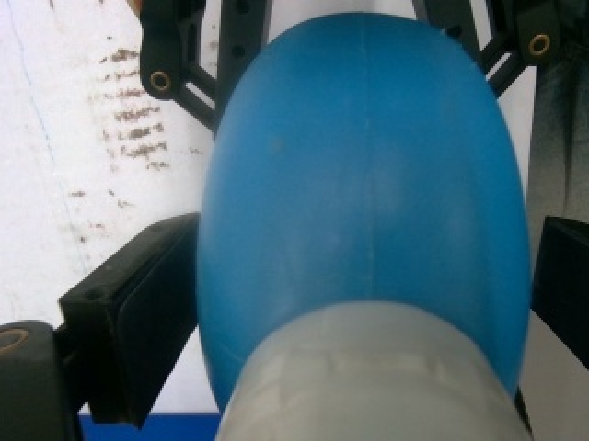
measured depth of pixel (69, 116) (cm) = 25.9
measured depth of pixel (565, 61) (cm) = 34.6
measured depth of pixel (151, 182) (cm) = 26.5
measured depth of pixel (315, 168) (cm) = 6.7
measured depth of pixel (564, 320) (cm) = 8.3
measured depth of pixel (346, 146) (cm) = 6.6
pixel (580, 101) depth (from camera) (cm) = 33.5
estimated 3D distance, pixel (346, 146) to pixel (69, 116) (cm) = 24.8
